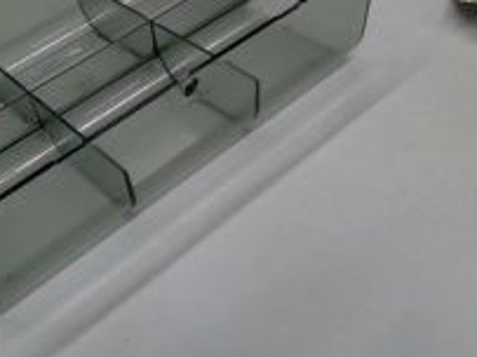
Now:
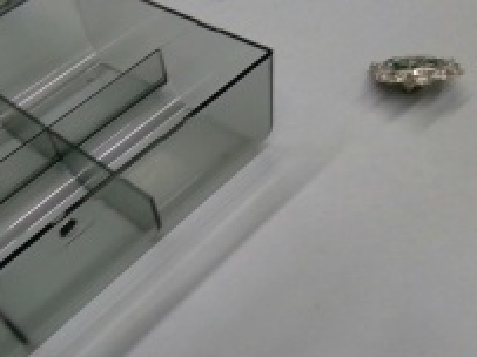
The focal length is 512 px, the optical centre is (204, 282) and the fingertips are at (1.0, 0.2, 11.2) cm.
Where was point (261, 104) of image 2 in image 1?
[358, 7]
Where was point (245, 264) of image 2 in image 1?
[334, 155]
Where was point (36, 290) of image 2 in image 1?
[152, 149]
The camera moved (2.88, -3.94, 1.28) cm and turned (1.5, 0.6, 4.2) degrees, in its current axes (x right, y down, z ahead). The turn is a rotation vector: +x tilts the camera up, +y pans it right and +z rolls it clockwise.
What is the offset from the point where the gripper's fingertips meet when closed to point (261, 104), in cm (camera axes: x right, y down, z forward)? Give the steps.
In image 1: (358, 7)
Lens distortion: small
Without the rotation = (358, 7) rotated by (-1.5, -0.6, -4.2) degrees = (330, 15)
Disparity in y = 15 - 104 = -89 px
Pixels from centre = 15 - 282 = -267 px
Depth = (focal length × move down - pixels from centre × move ahead) / disparity = (512 × (-3.94) - (-267) × 1.28) / (-89) = (-2017.28 - (-341.76)) / (-89) = -1675.52 / (-89) = 18.8 cm
Right of the camera = (x - centre x) × depth / focal length = (261 - 204) × 18.8 / 512 = 2.1 cm
Down from the camera = (y - centre y) × depth / focal length = (104 - 282) × 18.8 / 512 = -6.5 cm
From the fingertips = (right, down, depth) - fingertips = (2.1, -6.5, 18.8) - (1.0, 0.2, 11.2) = (1.1, -6.7, 7.6) cm
Is that point where the fingertips would close? no
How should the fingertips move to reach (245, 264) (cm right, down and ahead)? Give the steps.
In image 1: (334, 155)
Lens distortion: small
Without the rotation = (334, 155) rotated by (-1.5, -0.6, -4.2) degrees = (318, 161)
Disparity in y = 161 - 264 = -103 px
Pixels from centre = 161 - 282 = -121 px
Depth = (focal length × move down - pixels from centre × move ahead) / disparity = (512 × (-3.94) - (-121) × 1.28) / (-103) = (-2017.28 - (-154.88)) / (-103) = -1862.4 / (-103) = 18.1 cm
Right of the camera = (x - centre x) × depth / focal length = (245 - 204) × 18.1 / 512 = 1.4 cm
Down from the camera = (y - centre y) × depth / focal length = (264 - 282) × 18.1 / 512 = -0.6 cm
From the fingertips = (right, down, depth) - fingertips = (1.4, -0.6, 18.1) - (1.0, 0.2, 11.2) = (0.4, -0.8, 6.9) cm
Is that point where the fingertips would close? no
